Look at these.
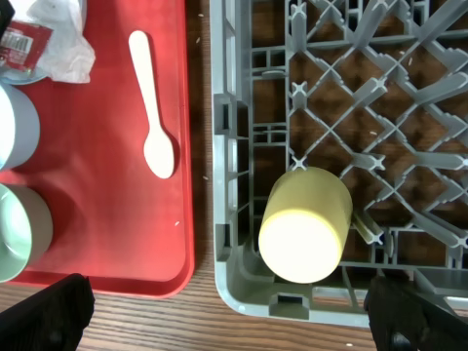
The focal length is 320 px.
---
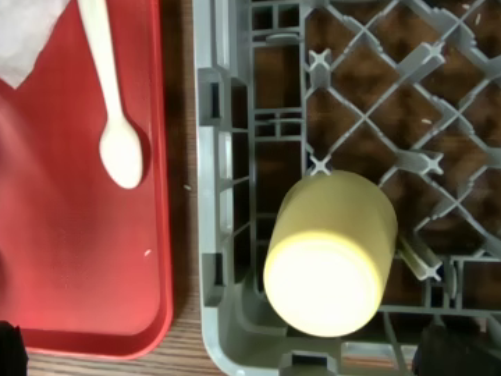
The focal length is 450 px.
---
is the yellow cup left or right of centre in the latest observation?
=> right
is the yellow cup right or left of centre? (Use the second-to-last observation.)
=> right
